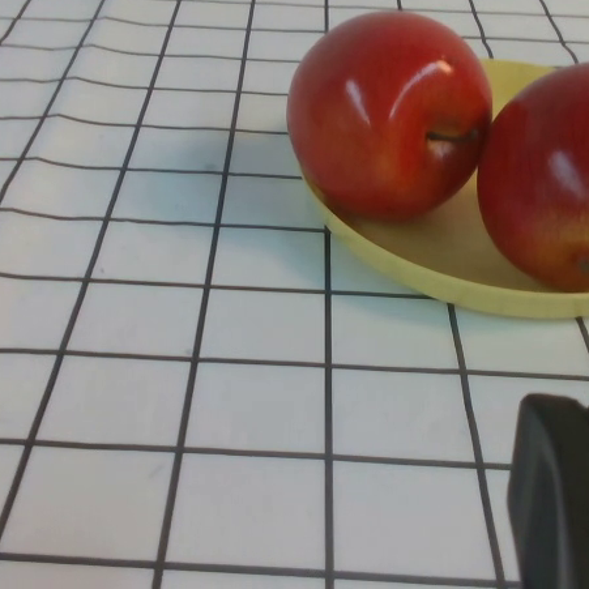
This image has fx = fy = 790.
> the apple at (389, 105) broader than 3 cm
Yes.
> distance the yellow plate at (442, 255) and the apple at (389, 105)
Report lengths in cm.
7.4
> How much distance separates the camera from the yellow plate at (442, 255), in cm?
33.4
